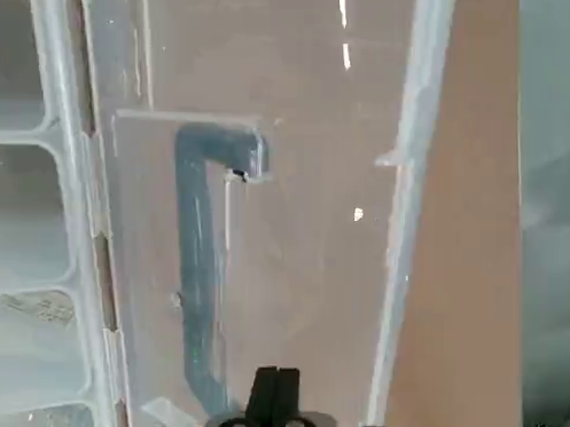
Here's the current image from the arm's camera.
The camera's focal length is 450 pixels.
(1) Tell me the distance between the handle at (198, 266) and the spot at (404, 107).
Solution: Just about 5.7 inches.
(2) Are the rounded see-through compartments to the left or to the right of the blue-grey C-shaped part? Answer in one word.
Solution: left
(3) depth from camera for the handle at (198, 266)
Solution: Its depth is about 9.7 inches.
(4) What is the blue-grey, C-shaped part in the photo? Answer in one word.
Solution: handle
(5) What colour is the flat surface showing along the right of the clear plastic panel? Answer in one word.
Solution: brown
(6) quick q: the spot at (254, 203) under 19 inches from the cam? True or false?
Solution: true
